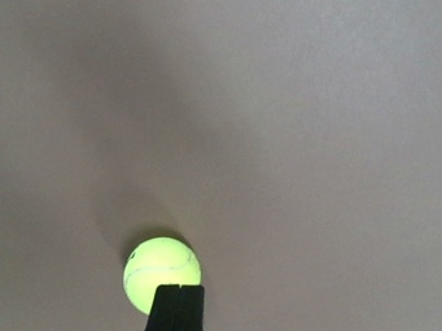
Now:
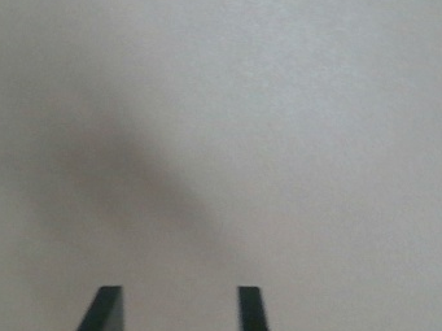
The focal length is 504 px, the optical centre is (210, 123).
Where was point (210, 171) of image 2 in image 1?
[264, 138]
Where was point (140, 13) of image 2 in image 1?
[228, 10]
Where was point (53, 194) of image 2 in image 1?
[144, 137]
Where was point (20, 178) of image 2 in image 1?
[121, 122]
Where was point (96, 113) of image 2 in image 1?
[184, 82]
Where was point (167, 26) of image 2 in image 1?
[248, 23]
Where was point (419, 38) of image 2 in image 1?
out of view
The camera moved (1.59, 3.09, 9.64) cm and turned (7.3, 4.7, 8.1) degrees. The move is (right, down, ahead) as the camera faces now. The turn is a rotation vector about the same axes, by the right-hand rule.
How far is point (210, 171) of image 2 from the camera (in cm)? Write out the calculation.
Same point in image 1: (264, 138)
Lens distortion: small
With the camera's turn undone = (264, 138) rotated by (-7.3, -4.7, -8.1) degrees = (229, 197)
Disparity in y = 197 − 171 = 26 px
Pixels from centre = 197 − 123 = 74 px
Depth = (focal length × move down − pixels from centre × move ahead) ÷ disparity = (504 × 3.09 − 74 × 9.64) ÷ 26 = (1557.36 − 713.36) ÷ 26 = 844 ÷ 26 = 32.5 cm
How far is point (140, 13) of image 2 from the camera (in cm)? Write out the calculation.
Same point in image 1: (228, 10)
Lens distortion: small
With the camera's turn undone = (228, 10) rotated by (-7.3, -4.7, -8.1) degrees = (175, 77)
Disparity in y = 77 − 13 = 64 px
Pixels from centre = 77 − 123 = -46 px
Depth = (focal length × move down − pixels from centre × move ahead) ÷ disparity = (504 × 3.09 − (-46) × 9.64) ÷ 64 = (1557.36 − (-443.44)) ÷ 64 = 2000.8 ÷ 64 = 31.3 cm
